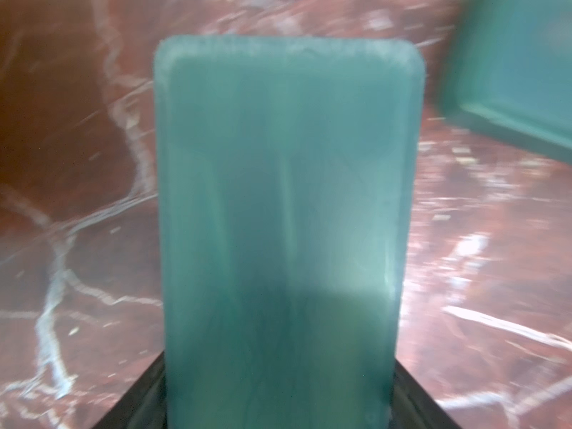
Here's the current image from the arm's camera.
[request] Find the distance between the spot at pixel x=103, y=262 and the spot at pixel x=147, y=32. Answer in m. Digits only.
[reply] 0.104
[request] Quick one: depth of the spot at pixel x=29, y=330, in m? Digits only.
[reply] 0.115
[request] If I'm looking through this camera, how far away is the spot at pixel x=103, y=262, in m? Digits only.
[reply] 0.114
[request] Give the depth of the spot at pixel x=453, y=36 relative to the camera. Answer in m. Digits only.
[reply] 0.117
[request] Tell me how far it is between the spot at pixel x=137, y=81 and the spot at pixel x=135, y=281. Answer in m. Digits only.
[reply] 0.090
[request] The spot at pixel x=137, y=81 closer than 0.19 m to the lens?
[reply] Yes.
